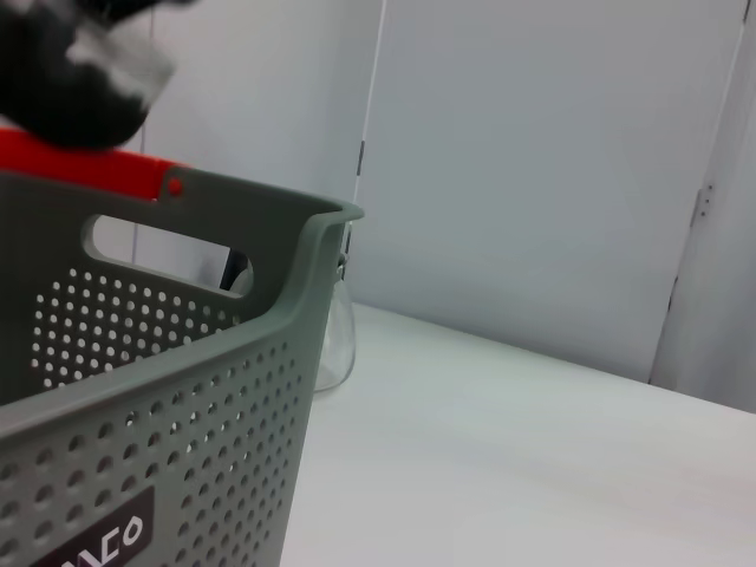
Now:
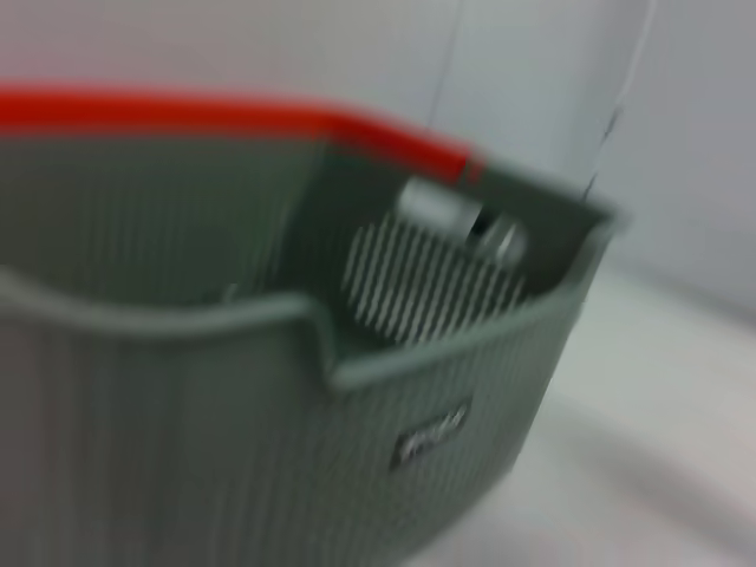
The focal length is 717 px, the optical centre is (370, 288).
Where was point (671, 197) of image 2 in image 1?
[434, 230]
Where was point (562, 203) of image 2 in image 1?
[287, 207]
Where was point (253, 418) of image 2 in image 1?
out of view
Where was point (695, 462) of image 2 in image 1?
[494, 503]
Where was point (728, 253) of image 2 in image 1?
[496, 279]
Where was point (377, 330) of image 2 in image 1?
hidden
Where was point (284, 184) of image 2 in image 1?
out of view
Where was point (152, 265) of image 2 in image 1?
out of view
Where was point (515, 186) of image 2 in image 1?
[229, 194]
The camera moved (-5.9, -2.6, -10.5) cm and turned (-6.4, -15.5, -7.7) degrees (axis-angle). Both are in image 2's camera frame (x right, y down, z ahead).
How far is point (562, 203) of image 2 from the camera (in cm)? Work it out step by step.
Match in image 1: (287, 207)
Lens distortion: small
Corrected for the turn = (287, 207) rotated by (6.4, 15.5, 7.7) degrees = (500, 126)
Shift in y = 126 - 203 = -77 px
Pixels from centre = 126 - 288 = -162 px
Depth = (focal length × move down - pixels from centre × move ahead) / shift = (717 × (-2.6) - (-162) × (-10.5)) / (-77) = (-1864.2 - 1701) / (-77) = -3565.2 / (-77) = 46.3 cm
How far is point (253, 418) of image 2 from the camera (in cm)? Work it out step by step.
Match in image 1: out of view, so can't triangulate
Depth ≈ 23.1 cm
